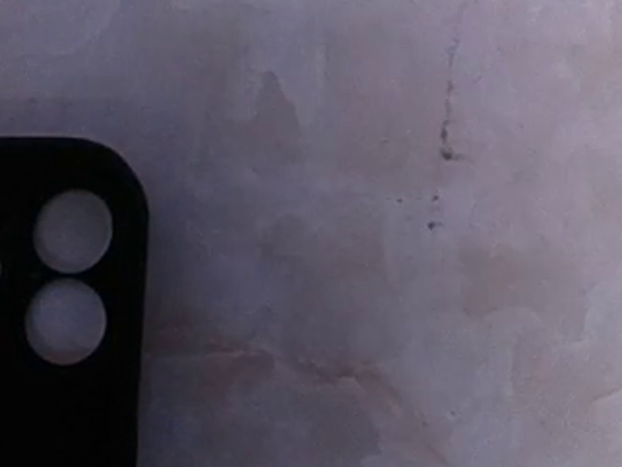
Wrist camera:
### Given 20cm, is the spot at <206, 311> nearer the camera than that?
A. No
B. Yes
B

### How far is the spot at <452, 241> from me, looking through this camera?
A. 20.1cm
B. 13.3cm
B

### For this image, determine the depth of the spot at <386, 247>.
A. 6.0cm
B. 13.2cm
B

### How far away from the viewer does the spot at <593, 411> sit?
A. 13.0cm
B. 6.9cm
A

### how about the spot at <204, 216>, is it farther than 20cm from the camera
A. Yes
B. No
B

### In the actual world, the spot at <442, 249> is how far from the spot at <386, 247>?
1.1cm.

